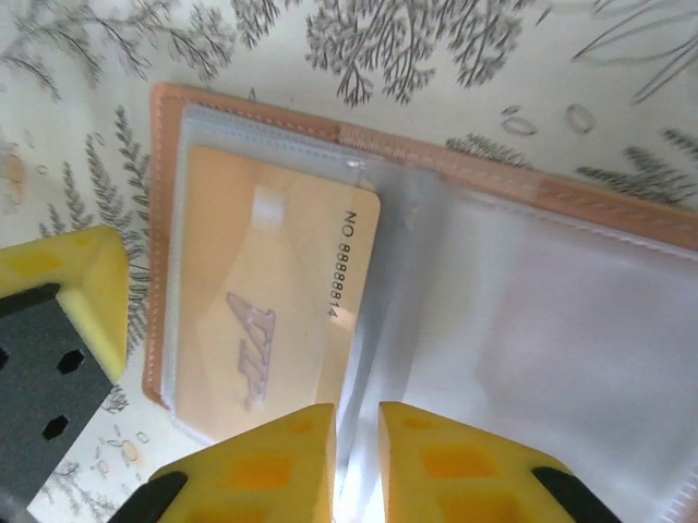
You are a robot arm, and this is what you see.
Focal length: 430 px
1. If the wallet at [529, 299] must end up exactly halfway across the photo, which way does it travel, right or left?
left
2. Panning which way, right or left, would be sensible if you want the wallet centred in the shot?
right
